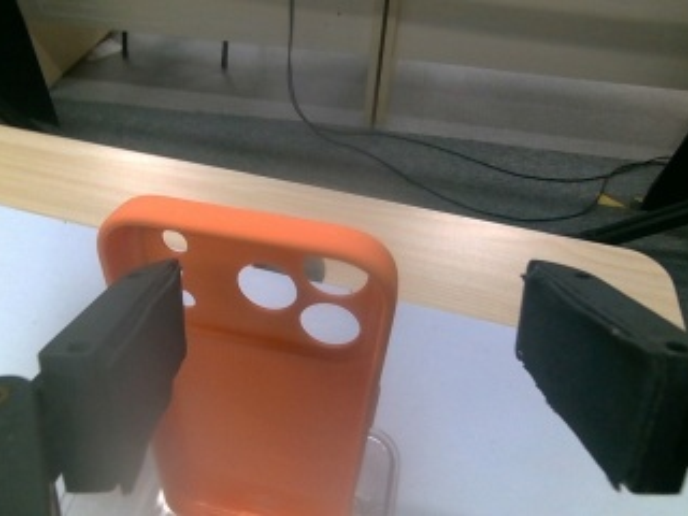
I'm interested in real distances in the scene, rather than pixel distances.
> What's the spatial distance between the spot at (246,411) and the spot at (474,50)? A rough figure will do. Reply in plain English.
52 in or so.
> I'm trying to tell which is farther from the camera, the spot at (493,441) or the spot at (209,433). Reply in plain English.
The spot at (493,441) is more distant.
> Let me know the depth of the spot at (87,119). A rough figure will do. Reply in plain English.
60 in, roughly.
> how far between the spot at (493,441) and the spot at (327,256)
A rough figure will do. Reply in plain English.
My estimate is 7 in.
> Which would the camera see as farther away: the spot at (263,104) or the spot at (246,411)? Reply in plain English.
That's the spot at (263,104).
> The spot at (263,104) and the spot at (87,119): distance? A rough figure will do. Reply in plain English.
Straight line: 24 in.
> depth of the spot at (474,50)
A rough figure will do. Reply in plain English.
It's about 50 in away.
